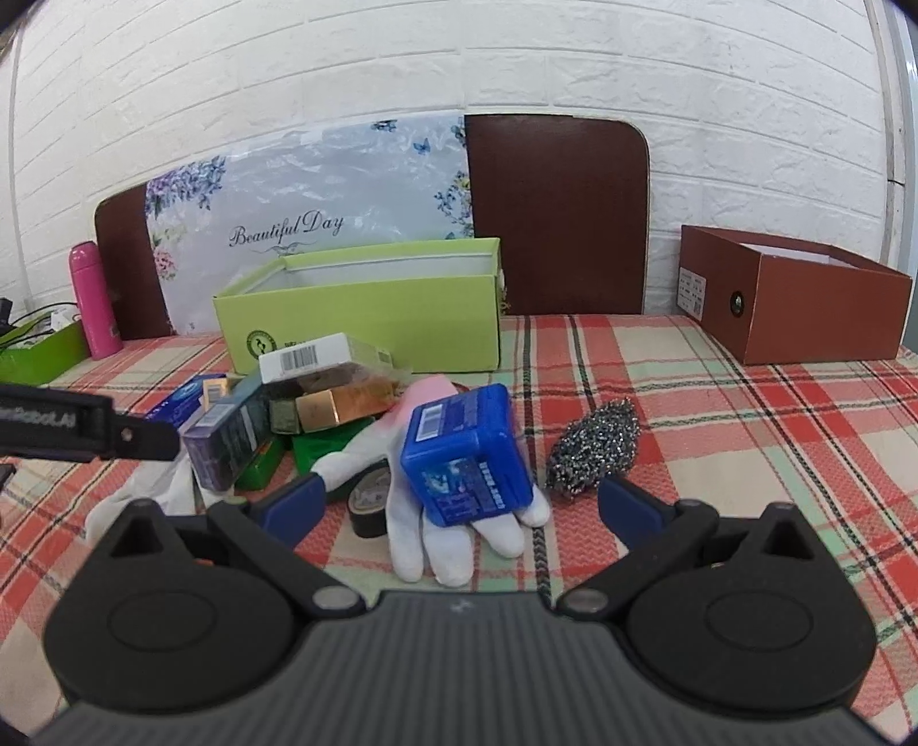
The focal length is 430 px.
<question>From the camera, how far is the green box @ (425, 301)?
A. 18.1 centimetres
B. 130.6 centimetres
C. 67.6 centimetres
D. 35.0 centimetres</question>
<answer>D</answer>
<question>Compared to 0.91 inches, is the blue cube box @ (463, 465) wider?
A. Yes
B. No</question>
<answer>A</answer>
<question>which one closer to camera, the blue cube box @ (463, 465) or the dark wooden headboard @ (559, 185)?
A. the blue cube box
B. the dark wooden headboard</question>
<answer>A</answer>
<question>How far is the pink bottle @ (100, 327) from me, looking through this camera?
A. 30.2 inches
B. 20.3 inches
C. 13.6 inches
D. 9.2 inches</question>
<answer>B</answer>
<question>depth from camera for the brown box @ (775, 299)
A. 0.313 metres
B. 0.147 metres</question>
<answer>A</answer>
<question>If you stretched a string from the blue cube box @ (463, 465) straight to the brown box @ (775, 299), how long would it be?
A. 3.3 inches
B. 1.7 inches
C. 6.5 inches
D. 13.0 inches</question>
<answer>D</answer>
